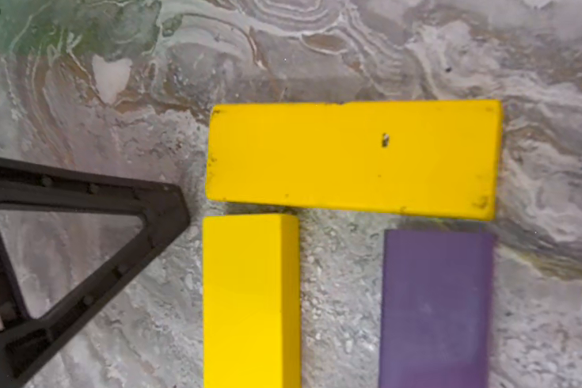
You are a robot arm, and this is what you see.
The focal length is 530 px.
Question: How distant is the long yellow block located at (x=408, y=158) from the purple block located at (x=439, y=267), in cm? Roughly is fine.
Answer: I get 3 cm.

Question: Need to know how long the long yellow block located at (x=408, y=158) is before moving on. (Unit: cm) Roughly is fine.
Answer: About 9 cm.

